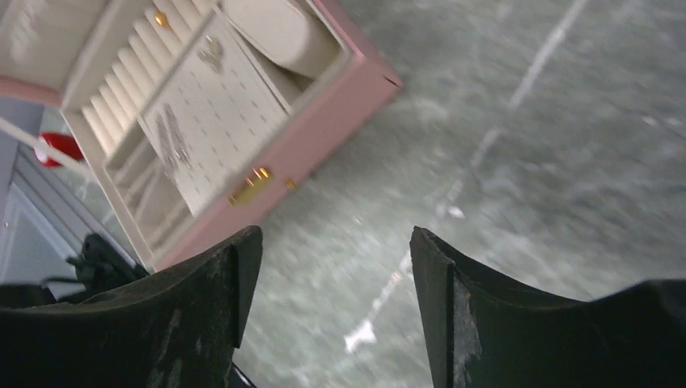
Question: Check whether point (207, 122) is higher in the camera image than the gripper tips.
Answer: yes

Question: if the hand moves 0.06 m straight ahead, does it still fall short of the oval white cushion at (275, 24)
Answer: yes

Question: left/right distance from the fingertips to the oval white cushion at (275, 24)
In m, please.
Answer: left 0.037 m

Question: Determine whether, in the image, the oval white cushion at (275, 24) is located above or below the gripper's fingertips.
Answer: above

